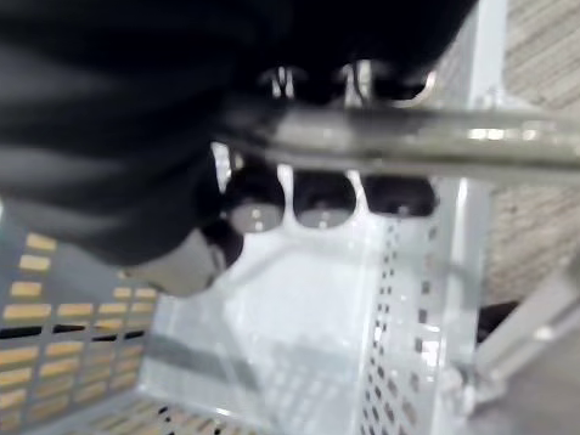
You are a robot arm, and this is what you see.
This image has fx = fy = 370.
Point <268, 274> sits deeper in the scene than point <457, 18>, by 27.5 centimetres.
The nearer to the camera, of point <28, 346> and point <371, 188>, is point <371, 188>.
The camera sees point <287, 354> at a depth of 32.6 centimetres.
